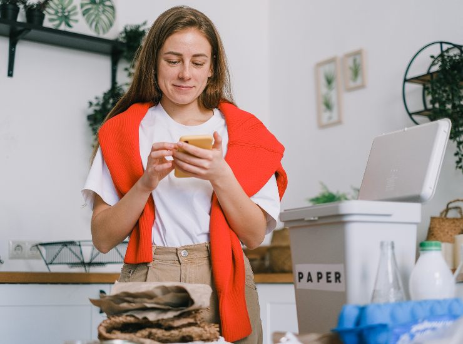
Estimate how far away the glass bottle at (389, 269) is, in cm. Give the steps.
Endpoints: (388, 240), (388, 302)
Physical size ≈ 9.7 cm
Apparent size = 302 − 240 = 62 px
Focal length ≈ 610 px
Distance = focal length × physical size ÷ apparent size = 610 × 9.7 ÷ 62 = 95.4 cm
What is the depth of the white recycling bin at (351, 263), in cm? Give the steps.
Endpoints: (280, 217), (420, 217)
Physical size ≈ 25.8 cm
Apparent size = 420 − 280 = 140 px
Distance = focal length × physical size ÷ apparent size = 610 × 25.8 ÷ 140 = 112.4 cm
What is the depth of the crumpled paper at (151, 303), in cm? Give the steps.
Endpoints: (89, 300), (210, 300)
Physical size ≈ 17.7 cm
Apparent size = 210 − 89 = 121 px
Distance = focal length × physical size ÷ apparent size = 610 × 17.7 ÷ 121 = 89.2 cm
